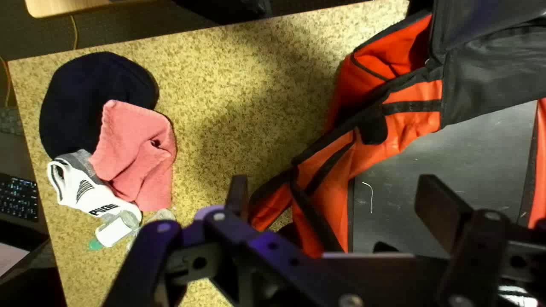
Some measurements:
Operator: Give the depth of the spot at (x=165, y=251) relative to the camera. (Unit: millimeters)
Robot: It's 95 millimeters away.
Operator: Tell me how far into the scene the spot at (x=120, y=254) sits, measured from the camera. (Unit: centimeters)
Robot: Maybe 56.9 centimeters.
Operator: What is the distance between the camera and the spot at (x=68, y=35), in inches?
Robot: It's roughly 58.9 inches from the lens.
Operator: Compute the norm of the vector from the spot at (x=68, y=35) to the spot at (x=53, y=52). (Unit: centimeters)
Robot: 12.4 centimeters
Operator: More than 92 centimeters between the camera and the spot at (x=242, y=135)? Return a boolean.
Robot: False
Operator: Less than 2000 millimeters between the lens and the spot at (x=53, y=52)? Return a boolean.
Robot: True
